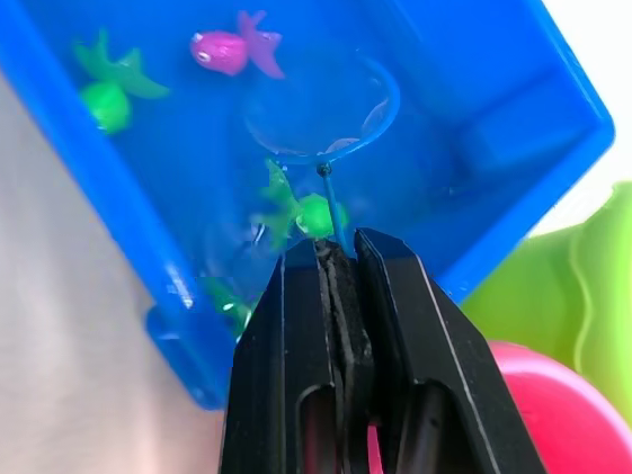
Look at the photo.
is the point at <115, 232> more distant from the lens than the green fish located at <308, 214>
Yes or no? No
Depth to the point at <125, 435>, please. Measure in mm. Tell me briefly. Relative to the camera, the point at <125, 435> sits at a depth of 162 mm.
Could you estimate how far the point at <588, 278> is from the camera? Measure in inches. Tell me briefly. The range from the camera to the point at <588, 278> is 7.0 in.
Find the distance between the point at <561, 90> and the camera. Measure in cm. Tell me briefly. The distance from the camera to the point at <561, 90> is 21.4 cm.
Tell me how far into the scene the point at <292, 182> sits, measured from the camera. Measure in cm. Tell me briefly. From where the picture was taken, the point at <292, 182> is about 19.2 cm away.
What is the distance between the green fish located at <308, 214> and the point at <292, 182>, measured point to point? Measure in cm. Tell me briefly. From the green fish located at <308, 214> to the point at <292, 182> it is 1.6 cm.
